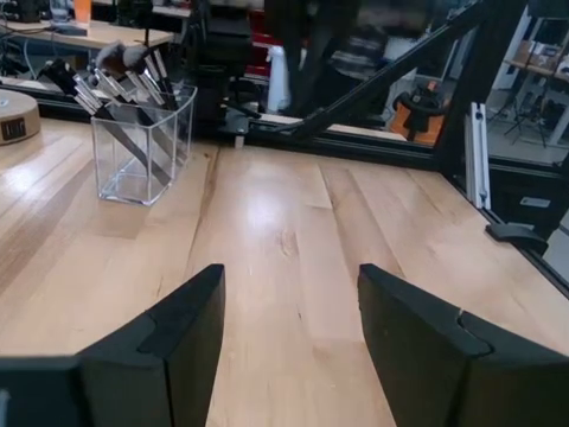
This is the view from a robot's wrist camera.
### pointing at the brushes at pixel [120, 89]: required horizontal and vertical move
In cm, please.
left 14.5 centimeters, up 4.5 centimeters

### what depth is the brushes at pixel [120, 89] at
In cm, please.
about 37.2 centimeters

